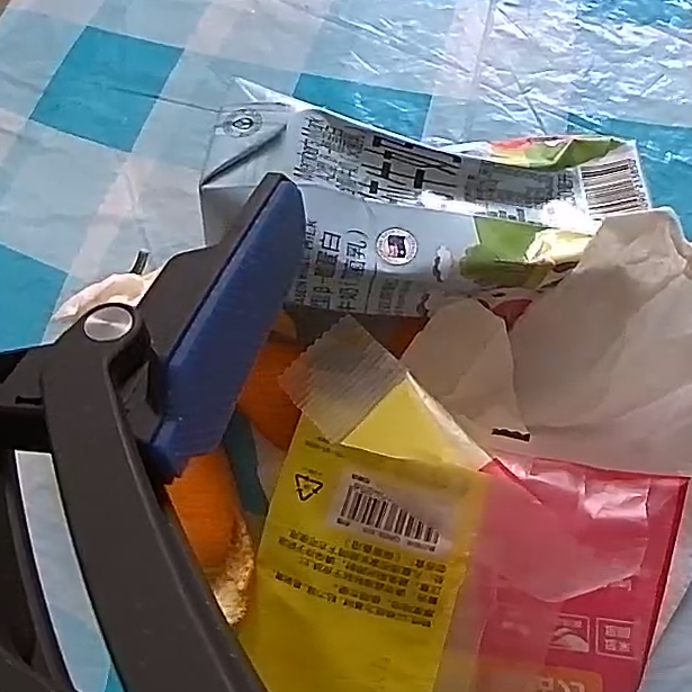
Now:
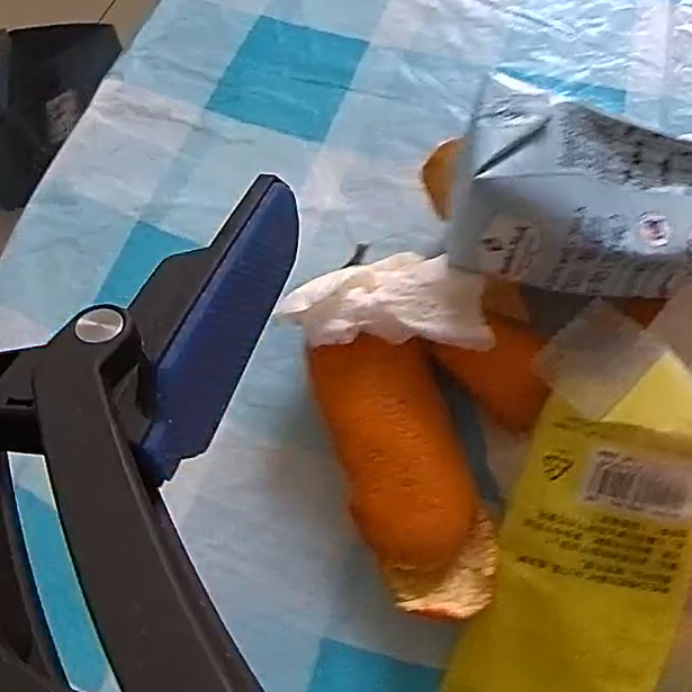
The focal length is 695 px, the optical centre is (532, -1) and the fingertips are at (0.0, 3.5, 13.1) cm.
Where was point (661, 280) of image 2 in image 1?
[416, 300]
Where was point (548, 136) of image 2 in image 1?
[284, 145]
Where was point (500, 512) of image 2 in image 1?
[259, 528]
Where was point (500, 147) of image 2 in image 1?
[229, 157]
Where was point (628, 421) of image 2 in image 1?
[364, 447]
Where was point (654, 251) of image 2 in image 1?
[395, 269]
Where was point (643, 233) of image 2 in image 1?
[383, 249]
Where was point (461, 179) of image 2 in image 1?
[204, 189]
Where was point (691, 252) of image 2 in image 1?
[438, 271]
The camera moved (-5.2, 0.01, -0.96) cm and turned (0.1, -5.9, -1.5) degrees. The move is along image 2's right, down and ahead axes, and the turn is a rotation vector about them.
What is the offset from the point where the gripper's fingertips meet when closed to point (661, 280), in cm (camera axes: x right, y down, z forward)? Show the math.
In image 1: (416, 300)
Lens distortion: too large to triangulate
Estimated depth ≈ 18.2 cm
Right of the camera ≈ 3.6 cm
Down from the camera ≈ 7.9 cm
From the fingertips = (right, down, depth) − fingertips = (3.6, 7.9, 18.2) − (0.0, 3.5, 13.1) = (3.6, 4.4, 5.1) cm
Would the fingertips close on that exact spot? no
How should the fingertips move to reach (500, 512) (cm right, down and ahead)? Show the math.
In image 1: (259, 528)
Lens distortion: too large to triangulate
Estimated depth ≈ 15.5 cm
Right of the camera ≈ -0.9 cm
Down from the camera ≈ 14.3 cm
From the fingertips = (right, down, depth) − fingertips = (-0.9, 14.3, 15.5) − (0.0, 3.5, 13.1) = (-0.9, 10.8, 2.4) cm
Would the fingertips close on that exact spot? no
